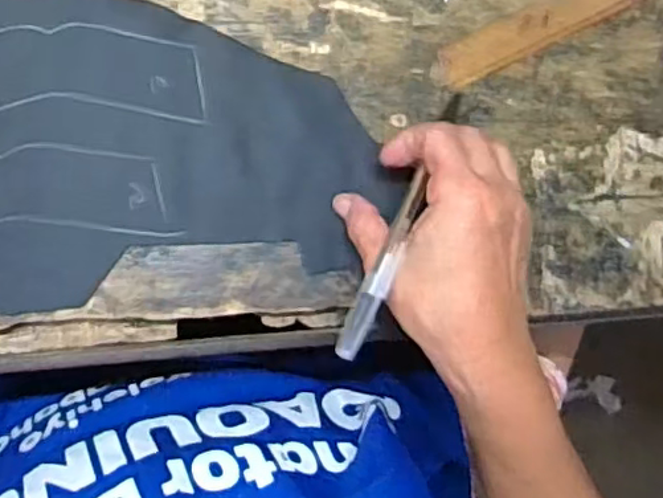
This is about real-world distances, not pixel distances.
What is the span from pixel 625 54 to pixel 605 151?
5.8cm

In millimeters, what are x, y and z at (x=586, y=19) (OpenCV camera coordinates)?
(143, -131, 431)

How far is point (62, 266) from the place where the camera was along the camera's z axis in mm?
360

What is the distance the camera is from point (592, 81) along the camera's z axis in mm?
434

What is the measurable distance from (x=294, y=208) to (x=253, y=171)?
2.9cm

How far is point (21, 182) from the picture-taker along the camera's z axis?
35.5cm

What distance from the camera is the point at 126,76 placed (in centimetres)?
37.0

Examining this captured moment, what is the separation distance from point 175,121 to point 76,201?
0.213 feet

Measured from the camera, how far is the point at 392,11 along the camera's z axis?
40.7cm

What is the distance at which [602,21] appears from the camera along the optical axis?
0.434 metres

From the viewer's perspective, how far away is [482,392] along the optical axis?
33.4 cm

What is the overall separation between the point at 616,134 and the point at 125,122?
0.277 metres

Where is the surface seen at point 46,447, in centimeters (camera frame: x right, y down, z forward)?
(-15.0, 10.3, 37.8)

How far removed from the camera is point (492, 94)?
1.372 ft

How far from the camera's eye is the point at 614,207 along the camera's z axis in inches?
17.27

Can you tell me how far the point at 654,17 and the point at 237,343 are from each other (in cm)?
30.5

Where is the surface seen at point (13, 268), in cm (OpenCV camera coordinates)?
(-15.7, 0.9, 35.2)

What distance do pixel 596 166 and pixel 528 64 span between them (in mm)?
70
